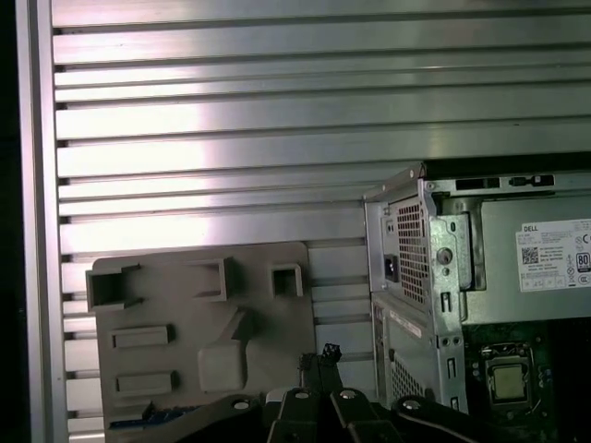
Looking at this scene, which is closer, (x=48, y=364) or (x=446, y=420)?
(x=446, y=420)

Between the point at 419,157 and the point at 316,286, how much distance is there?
175 mm

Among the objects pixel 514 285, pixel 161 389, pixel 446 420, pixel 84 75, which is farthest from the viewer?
pixel 84 75

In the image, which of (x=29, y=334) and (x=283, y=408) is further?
(x=29, y=334)

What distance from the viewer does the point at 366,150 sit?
1.263ft

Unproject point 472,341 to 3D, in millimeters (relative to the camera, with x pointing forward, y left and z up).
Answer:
(363, -177, -117)

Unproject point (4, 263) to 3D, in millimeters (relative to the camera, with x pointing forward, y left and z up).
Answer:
(418, 337, -44)

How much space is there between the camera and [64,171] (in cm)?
37.7

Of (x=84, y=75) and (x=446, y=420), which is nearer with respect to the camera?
(x=446, y=420)

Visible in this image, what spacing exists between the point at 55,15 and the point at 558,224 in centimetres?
49.8

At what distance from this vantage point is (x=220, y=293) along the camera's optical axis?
0.334 metres

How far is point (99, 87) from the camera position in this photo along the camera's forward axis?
38.1cm

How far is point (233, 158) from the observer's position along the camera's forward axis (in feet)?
1.252

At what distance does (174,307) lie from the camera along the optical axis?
0.368 meters

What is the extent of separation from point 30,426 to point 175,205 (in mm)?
271

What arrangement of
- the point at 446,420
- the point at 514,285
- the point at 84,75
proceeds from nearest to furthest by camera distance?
the point at 446,420
the point at 514,285
the point at 84,75

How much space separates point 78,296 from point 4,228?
5.11 inches

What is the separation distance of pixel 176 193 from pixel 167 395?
8.08 inches

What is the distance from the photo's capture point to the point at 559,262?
226mm

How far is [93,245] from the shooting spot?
376 mm

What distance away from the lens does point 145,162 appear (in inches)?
14.94

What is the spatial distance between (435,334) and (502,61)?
33.6 centimetres

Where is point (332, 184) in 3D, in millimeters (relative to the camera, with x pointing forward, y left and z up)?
(383, -39, 43)
